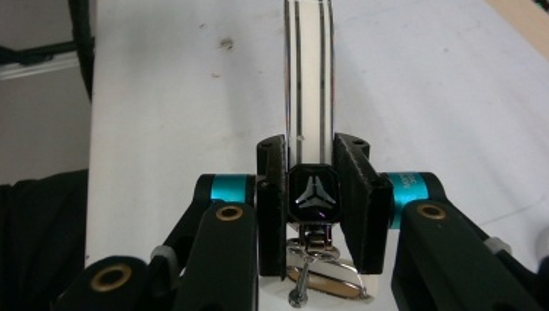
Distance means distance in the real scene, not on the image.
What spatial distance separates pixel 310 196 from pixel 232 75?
12.23 inches

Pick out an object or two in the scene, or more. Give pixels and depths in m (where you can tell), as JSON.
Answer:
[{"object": "black clasp", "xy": [311, 194], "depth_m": 0.086}, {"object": "band", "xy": [307, 70]}, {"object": "tag", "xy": [324, 278]}]

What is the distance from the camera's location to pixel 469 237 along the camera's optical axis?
0.190 ft

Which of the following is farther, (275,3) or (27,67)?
(27,67)

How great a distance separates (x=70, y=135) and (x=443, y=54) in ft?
4.065

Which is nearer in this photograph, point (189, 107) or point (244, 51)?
point (189, 107)

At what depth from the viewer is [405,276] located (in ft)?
0.228

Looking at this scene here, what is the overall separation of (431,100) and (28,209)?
50.5cm

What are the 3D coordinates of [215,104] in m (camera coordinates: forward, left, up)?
(0.351, 0.065, 0.057)

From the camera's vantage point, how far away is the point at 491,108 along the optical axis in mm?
318

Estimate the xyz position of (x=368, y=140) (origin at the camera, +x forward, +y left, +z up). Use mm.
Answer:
(311, -93, 14)

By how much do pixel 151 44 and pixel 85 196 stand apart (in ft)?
0.720

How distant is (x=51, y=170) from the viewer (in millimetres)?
1096

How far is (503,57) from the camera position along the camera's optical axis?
0.350m

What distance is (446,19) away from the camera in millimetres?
390

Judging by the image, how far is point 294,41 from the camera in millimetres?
95

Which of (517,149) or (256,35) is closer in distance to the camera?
(517,149)

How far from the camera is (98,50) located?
1.372 feet
